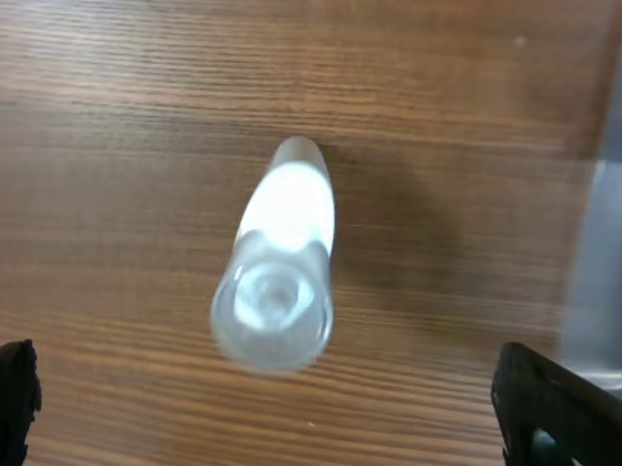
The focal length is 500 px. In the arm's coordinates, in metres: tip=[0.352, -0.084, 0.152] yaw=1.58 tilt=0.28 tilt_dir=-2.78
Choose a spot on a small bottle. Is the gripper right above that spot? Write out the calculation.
Small bottle: pixel (272, 300)
Going straight down, the gripper lands at: (275, 315)
Gap right in the picture: about -0.001 m
Gap up in the picture: about 0.004 m
Picture right, in the arm's axes = (cos(yaw), sin(yaw)) = (cos(1.58), sin(1.58)) = (-0.009, 1.000)
Picture up, in the arm's axes = (-sin(yaw), cos(yaw)) = (-1.000, -0.009)
Move = gap right * picture right + gap up * picture up = -0.001 * (-0.009, 1.000) + 0.004 * (-1.000, -0.009) = (-0.004, -0.001) m
New position = tip + move = (0.352, -0.084) + (-0.004, -0.001) = (0.348, -0.085) m
Length of the move = sqrt((-0.004)^2 + (-0.001)^2) = 0.004 m
Lined up (within 0.02 m)? 0.004 < 0.02, so yes
